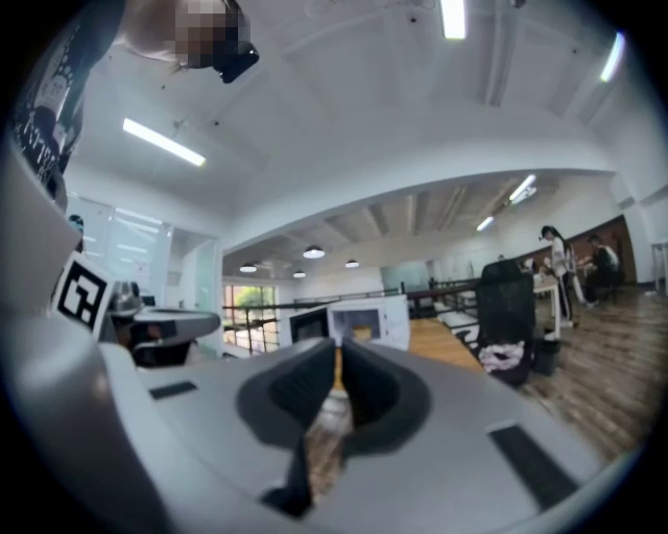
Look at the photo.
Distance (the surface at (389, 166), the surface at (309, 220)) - 4 feet
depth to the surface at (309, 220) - 7 feet
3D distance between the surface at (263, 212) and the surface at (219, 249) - 4 feet
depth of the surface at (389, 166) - 6 feet
